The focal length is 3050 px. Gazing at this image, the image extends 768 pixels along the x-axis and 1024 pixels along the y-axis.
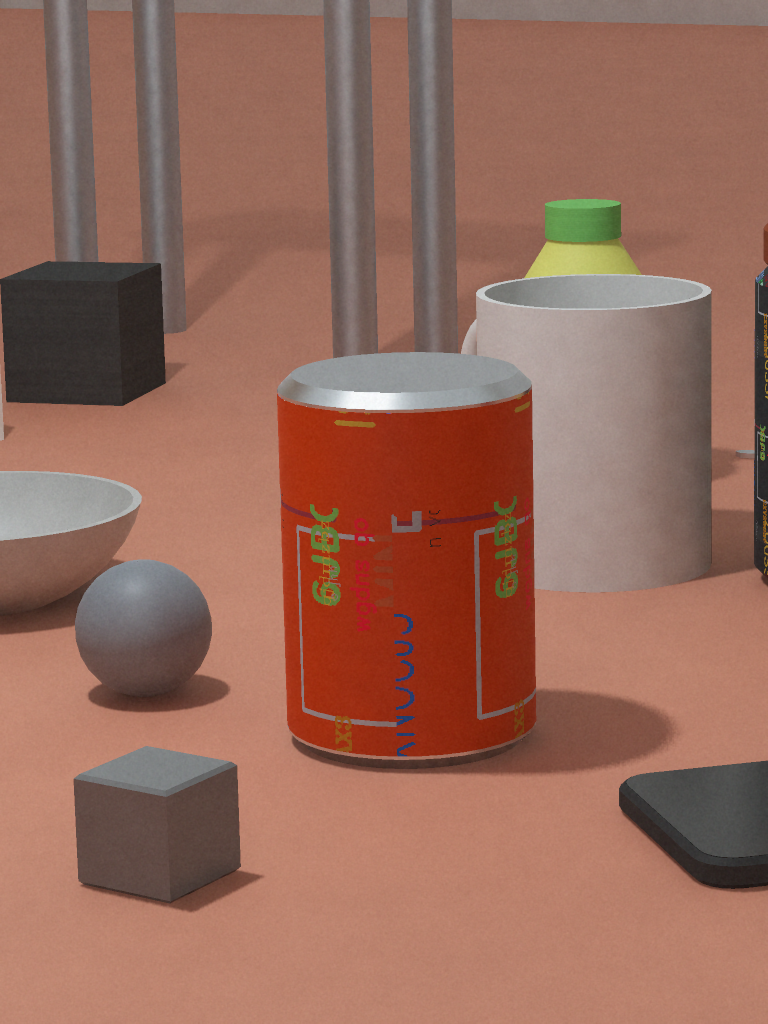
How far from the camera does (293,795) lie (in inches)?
33.66

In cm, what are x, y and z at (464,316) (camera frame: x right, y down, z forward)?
(4.4, -10.7, 166.4)

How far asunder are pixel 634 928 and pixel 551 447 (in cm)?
33.8

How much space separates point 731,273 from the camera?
1795 millimetres

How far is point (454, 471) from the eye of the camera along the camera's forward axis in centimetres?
85.5

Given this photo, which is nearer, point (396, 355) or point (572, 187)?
point (396, 355)

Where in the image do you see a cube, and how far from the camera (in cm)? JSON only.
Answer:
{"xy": [83, 333], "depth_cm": 142.9}

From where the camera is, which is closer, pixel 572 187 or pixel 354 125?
pixel 354 125

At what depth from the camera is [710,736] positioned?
900mm

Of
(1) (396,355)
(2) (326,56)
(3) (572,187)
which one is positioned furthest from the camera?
(3) (572,187)

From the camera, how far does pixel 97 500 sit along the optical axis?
1.108 metres

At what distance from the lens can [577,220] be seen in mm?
1186

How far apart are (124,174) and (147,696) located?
4.808 feet

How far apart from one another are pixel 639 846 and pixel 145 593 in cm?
20.1

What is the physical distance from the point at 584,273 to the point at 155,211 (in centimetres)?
48.0

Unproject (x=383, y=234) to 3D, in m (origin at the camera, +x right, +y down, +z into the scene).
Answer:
(0.000, -0.182, 1.999)

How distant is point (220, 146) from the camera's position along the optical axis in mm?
2562

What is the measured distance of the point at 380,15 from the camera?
13.681 feet
